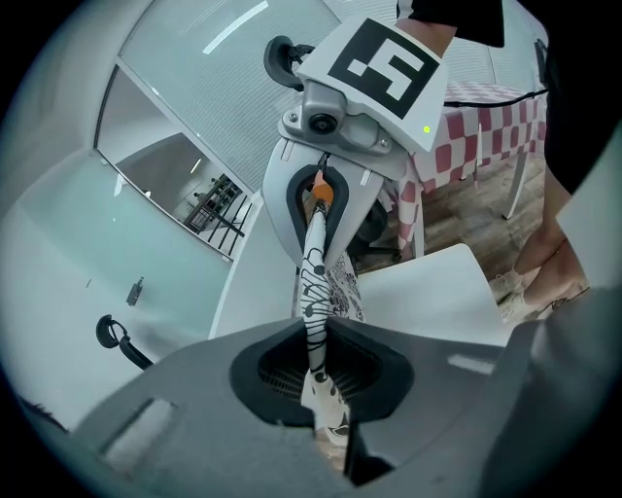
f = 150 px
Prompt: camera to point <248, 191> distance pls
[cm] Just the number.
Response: 99.0

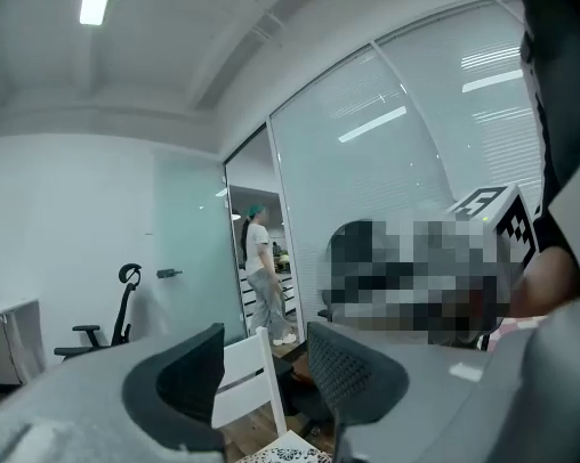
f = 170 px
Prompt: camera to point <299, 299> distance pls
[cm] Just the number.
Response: 130.7

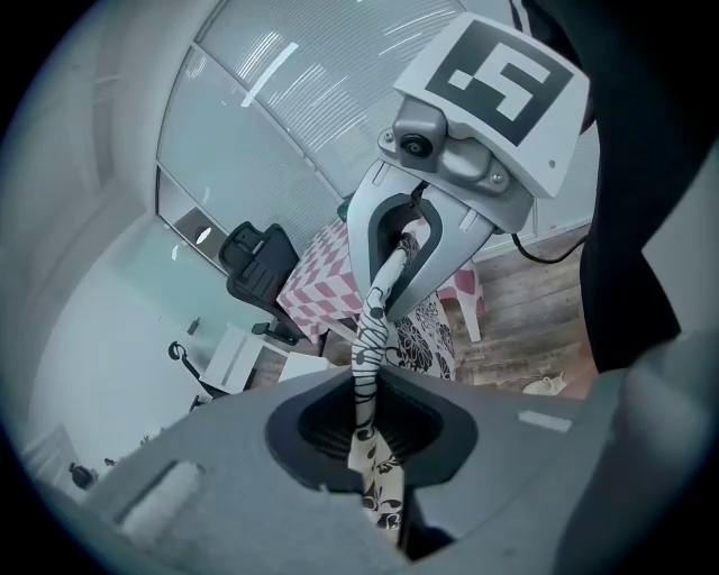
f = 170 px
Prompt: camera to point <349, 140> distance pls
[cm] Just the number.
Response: 70.2

